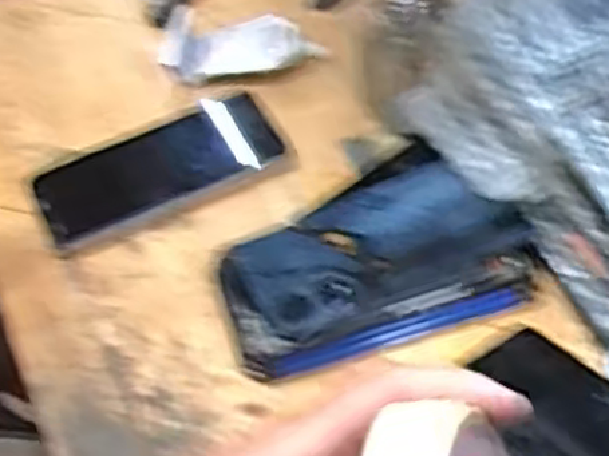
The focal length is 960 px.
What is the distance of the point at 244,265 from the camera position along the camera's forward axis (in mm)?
539

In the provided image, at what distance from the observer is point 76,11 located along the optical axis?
73.1 centimetres

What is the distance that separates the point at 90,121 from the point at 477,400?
401 millimetres

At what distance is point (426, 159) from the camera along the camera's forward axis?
576 millimetres

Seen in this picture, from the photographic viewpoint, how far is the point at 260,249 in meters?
0.547

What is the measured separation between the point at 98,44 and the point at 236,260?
248 mm

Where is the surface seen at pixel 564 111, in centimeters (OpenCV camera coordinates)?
(12.9, -5.7, 47.5)

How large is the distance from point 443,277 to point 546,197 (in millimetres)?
71

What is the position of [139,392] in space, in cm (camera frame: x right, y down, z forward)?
(-9.0, 9.0, 51.9)

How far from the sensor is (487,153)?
1.759 ft

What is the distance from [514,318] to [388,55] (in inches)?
7.16

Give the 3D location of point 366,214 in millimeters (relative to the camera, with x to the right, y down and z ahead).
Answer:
(36, -7, 553)

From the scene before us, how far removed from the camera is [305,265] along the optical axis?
0.533 m

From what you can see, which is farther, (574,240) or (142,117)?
(142,117)

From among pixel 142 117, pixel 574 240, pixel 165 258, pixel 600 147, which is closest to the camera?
pixel 600 147

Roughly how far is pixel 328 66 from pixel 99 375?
27.3 cm

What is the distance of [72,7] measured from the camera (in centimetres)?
73.4

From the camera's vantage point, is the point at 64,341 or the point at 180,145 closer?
the point at 64,341

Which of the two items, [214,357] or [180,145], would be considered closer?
[214,357]

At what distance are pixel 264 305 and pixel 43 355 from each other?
12.8 cm

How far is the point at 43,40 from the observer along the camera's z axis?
0.712m

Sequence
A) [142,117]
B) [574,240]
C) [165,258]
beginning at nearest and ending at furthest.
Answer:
[574,240] → [165,258] → [142,117]

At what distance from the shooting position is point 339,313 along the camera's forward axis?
1.673ft
